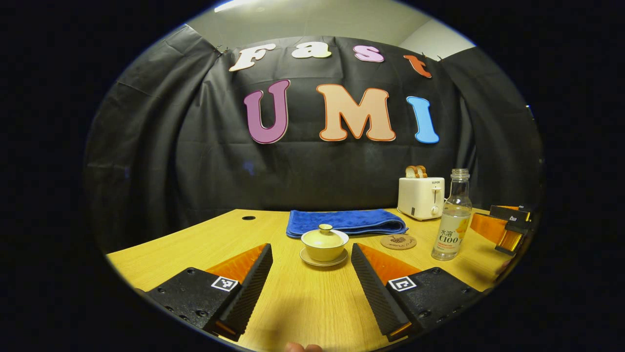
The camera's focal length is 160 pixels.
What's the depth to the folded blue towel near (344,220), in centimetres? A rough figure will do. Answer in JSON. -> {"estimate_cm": 42}
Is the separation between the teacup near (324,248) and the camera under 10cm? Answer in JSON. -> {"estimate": false}
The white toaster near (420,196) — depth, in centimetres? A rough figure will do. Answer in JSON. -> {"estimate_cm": 40}
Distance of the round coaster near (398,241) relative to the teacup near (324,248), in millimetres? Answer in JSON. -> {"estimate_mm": 196}
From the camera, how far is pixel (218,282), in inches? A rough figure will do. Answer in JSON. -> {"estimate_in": 2}
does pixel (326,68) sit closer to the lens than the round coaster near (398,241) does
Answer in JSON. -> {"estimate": false}
